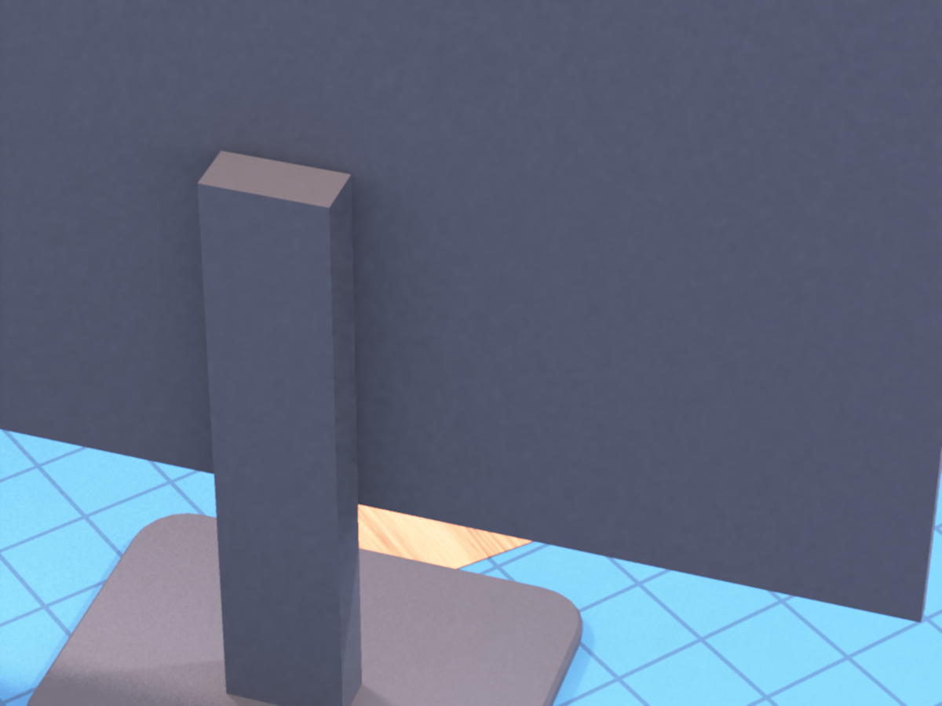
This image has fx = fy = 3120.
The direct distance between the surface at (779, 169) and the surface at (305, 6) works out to 0.191 m.
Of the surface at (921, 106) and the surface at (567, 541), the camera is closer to the surface at (921, 106).
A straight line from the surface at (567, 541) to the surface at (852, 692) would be 0.178 m long.
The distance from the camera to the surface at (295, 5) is 1.195 m.
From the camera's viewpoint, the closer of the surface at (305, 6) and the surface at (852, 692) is the surface at (305, 6).
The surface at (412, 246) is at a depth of 1.243 m.
